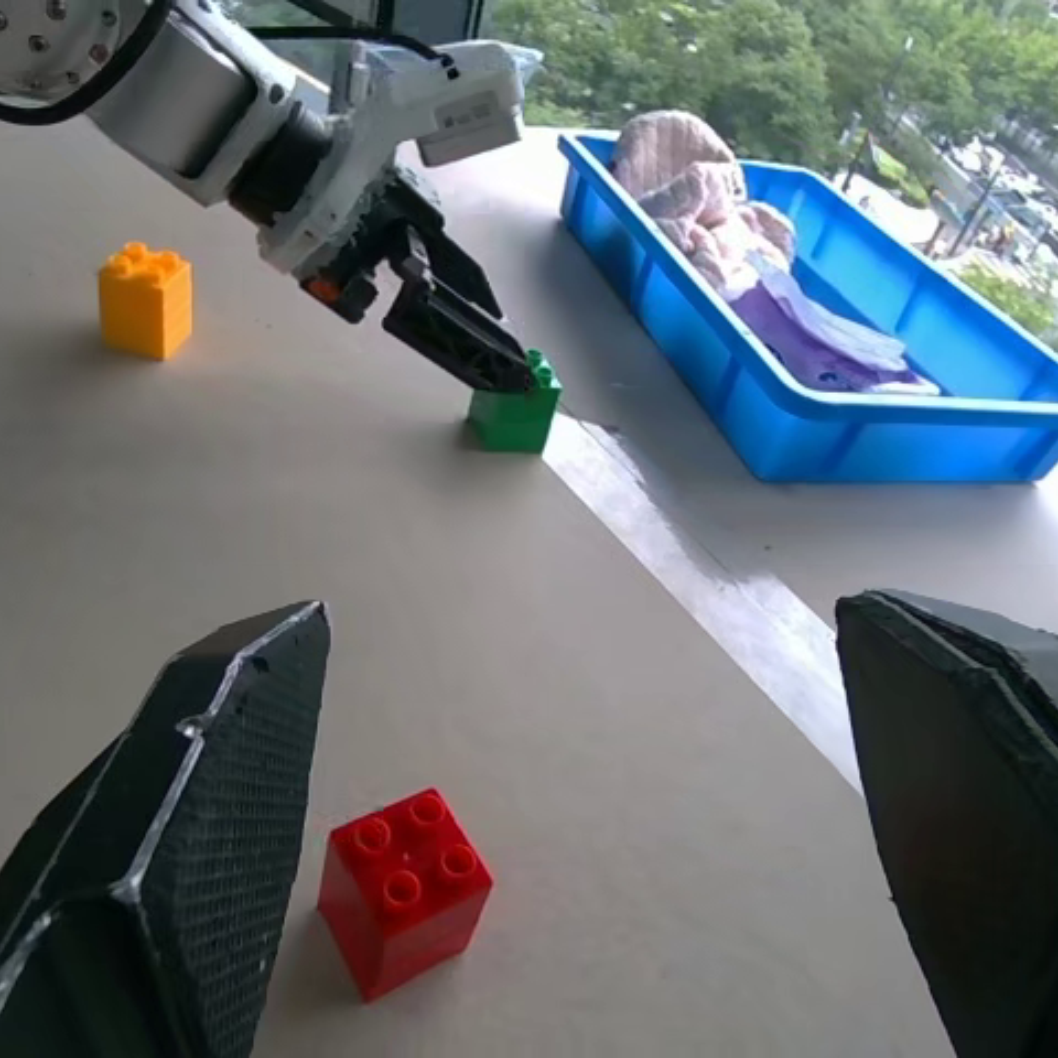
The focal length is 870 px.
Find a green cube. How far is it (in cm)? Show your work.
Pixel: (512, 419)
Endpoints: (481, 442), (558, 384)
Apparent size = √((558 − 481)² + (442 − 384)²) = 96 px
Real size ≈ 4.6 cm
Depth = focal length × real size / apparent size = 870 × 4.6 / 96 = 41.7 cm
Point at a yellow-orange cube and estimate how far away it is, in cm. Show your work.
Pixel: (144, 285)
Endpoints: (145, 247), (145, 355)
Apparent size = 355 − 247 = 108 px
Real size ≈ 4.8 cm
Depth = focal length × real size / apparent size = 870 × 4.8 / 108 = 38.7 cm
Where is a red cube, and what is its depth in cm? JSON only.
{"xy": [404, 887], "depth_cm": 20.0}
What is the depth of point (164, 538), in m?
0.323
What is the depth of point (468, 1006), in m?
0.224
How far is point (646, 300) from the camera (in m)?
0.555
